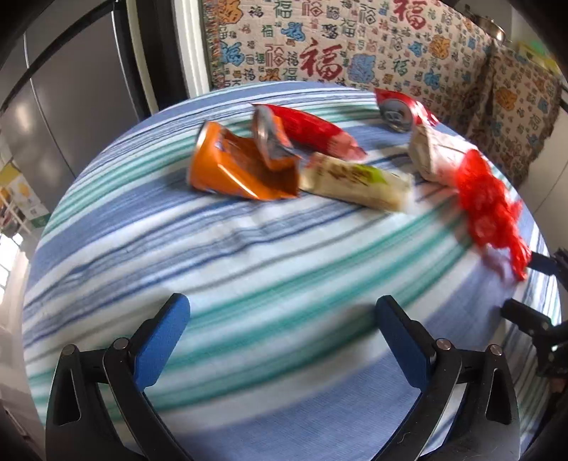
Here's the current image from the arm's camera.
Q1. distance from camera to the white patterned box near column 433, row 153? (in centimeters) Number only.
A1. 16.2

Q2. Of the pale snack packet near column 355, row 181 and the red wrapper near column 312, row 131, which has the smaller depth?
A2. pale snack packet

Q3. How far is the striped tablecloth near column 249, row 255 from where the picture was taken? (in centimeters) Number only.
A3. 12.9

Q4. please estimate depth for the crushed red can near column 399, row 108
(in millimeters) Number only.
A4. 205

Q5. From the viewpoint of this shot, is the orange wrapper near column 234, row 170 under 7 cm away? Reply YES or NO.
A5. NO

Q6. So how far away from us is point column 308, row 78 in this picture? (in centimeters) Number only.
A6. 48.7

